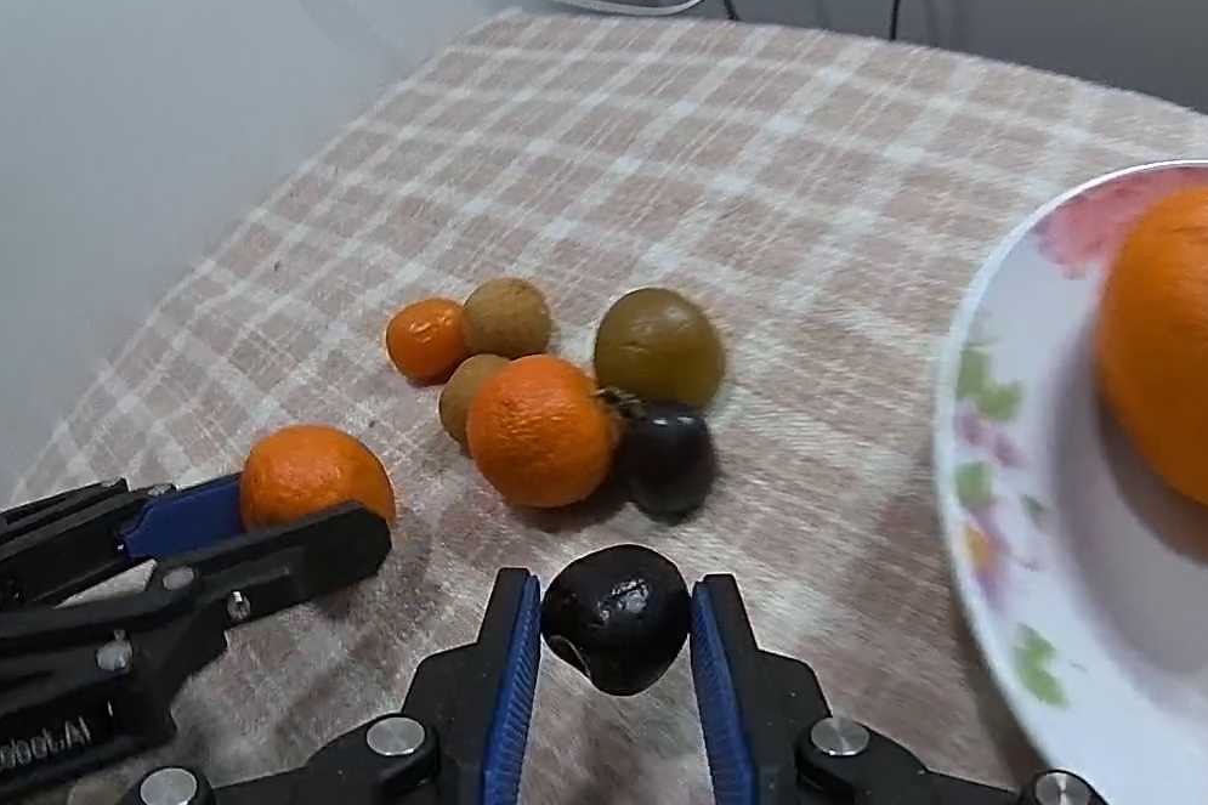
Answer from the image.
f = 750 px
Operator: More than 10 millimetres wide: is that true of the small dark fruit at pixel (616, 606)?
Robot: Yep.
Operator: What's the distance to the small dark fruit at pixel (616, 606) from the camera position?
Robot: 116 millimetres.
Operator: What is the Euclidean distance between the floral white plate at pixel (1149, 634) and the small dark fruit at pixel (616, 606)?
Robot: 106 millimetres.
